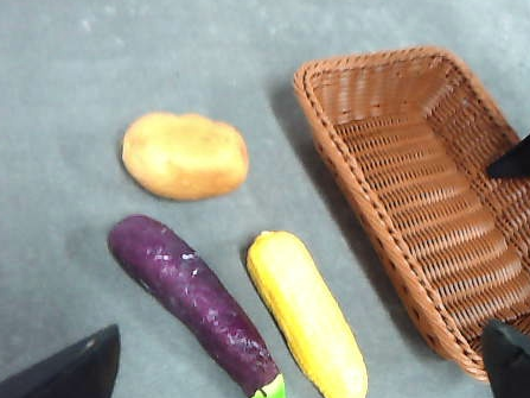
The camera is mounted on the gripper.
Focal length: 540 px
Q: Which way does the basket at pixel (x=474, y=248) travel if it's shoved inward, toward the photo's middle, right or left? Format: JSON
A: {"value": "left"}
Q: Is the pixel column number of the basket at pixel (x=474, y=248) higher than that of the image's centre column? Format: JSON
A: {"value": "yes"}
